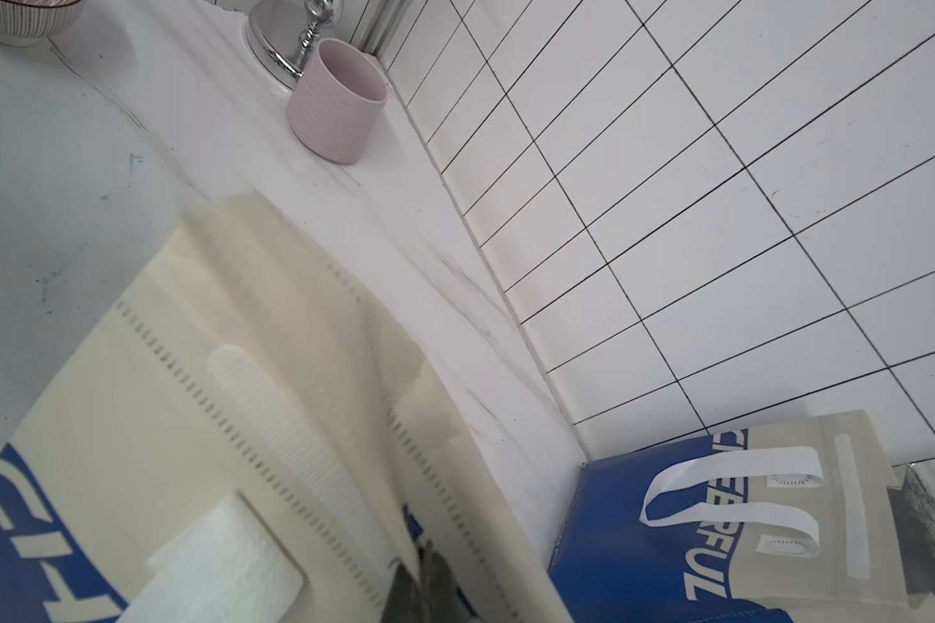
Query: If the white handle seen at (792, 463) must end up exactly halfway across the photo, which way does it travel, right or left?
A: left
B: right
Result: A
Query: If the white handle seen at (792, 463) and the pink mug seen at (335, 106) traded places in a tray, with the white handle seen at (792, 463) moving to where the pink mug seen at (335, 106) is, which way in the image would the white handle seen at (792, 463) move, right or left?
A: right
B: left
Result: B
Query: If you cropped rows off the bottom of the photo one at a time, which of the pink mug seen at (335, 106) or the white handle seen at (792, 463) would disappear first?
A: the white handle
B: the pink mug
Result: A
